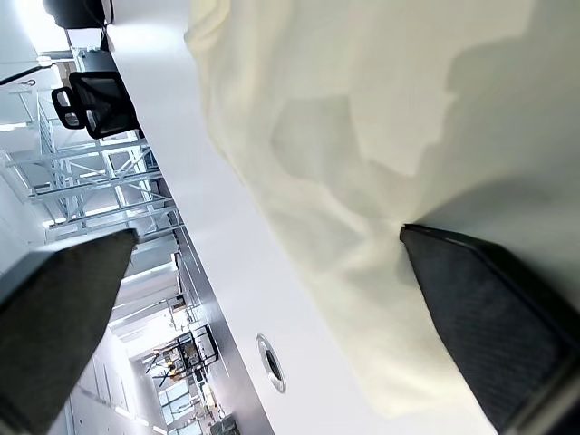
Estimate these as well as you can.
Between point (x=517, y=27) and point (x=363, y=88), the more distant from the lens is point (x=363, y=88).
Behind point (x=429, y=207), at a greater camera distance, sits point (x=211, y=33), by 10.1 centimetres.
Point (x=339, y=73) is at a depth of 11.0 centimetres.
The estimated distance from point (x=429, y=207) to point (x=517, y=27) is 5.0 centimetres.
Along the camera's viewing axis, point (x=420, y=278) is 7.4 centimetres out.
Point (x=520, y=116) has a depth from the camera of 6.6 centimetres.
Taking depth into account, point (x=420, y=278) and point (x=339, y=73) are 8.5 centimetres apart.
